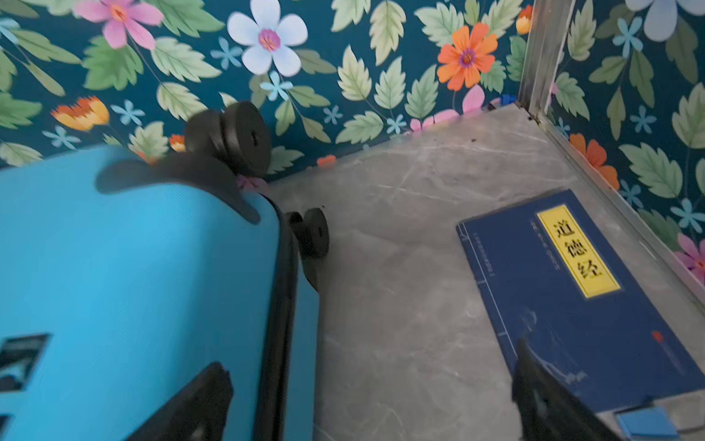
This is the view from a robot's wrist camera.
### Quick one: depth of the dark-blue book at 573,297 in millimeters?
273 millimeters.

### At what distance from the camera does pixel 399,166 appear in millimeters?
434 millimeters.

### What is the distance between the camera and pixel 142,84 in millimeters?
365 millimeters.

### Give me the range from the camera to pixel 415,93. [millimeters]
430 millimeters.

### does pixel 598,85 sit closer to the lens than pixel 12,2 does
No.

### What's the spatial distance between pixel 598,85 and the dark-blue book at 573,297 in millimeters?
254 millimeters.

